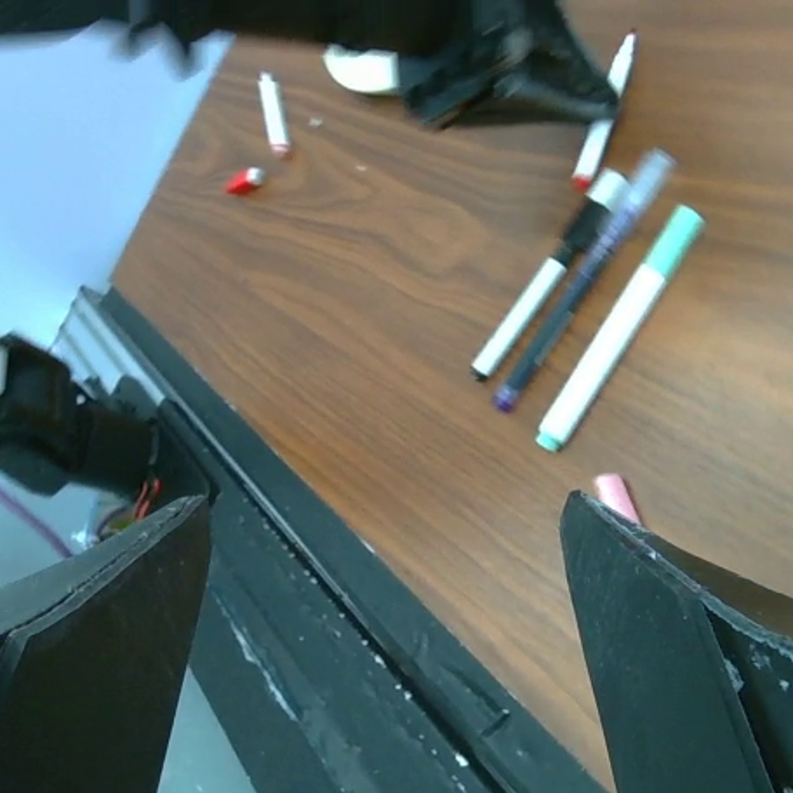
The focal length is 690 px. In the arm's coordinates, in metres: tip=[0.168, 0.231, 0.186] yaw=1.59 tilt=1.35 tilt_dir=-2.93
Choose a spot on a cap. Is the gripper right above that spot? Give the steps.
Cap: at (686, 225)
Where the gripper would land: (670, 602)
Offset right in the image ≈ 0.038 m
Offset up in the image ≈ 0.158 m
Image right, in the arm's axes = (cos(yaw), sin(yaw)) = (cos(1.59), sin(1.59)) = (-0.019, 1.000)
Image up, in the arm's axes = (-sin(yaw), cos(yaw)) = (-1.000, -0.019)
Move = offset right · image right + offset up · image up = 0.038 · (-0.019, 1.000) + 0.158 · (-1.000, -0.019) = (-0.159, 0.035) m
Target = tip + move = (0.168, 0.231) + (-0.159, 0.035) = (0.009, 0.266) m
Length of the move = √((-0.159)² + 0.035²) = 0.163 m
Lined up (within 0.02 m)? 0.163 ≥ 0.02, so no
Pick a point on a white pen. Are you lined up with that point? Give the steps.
White pen: at (593, 148)
Where the gripper would land: (670, 602)
Offset right in the image ≈ 0.005 m (measured parallel to the ground, though from here the point appears left of the landing spot)
Offset up in the image ≈ 0.220 m
Image right, in the arm's axes = (cos(yaw), sin(yaw)) = (cos(1.59), sin(1.59)) = (-0.019, 1.000)
Image up, in the arm's axes = (-sin(yaw), cos(yaw)) = (-1.000, -0.019)
Move = offset right · image right + offset up · image up = 0.005 · (-0.019, 1.000) + 0.220 · (-1.000, -0.019) = (-0.220, 0.001) m
Target = tip + move = (0.168, 0.231) + (-0.220, 0.001) = (-0.052, 0.232) m
Length of the move = √((-0.220)² + 0.001²) = 0.220 m
Lined up (within 0.02 m)? 0.220 ≥ 0.02, so no
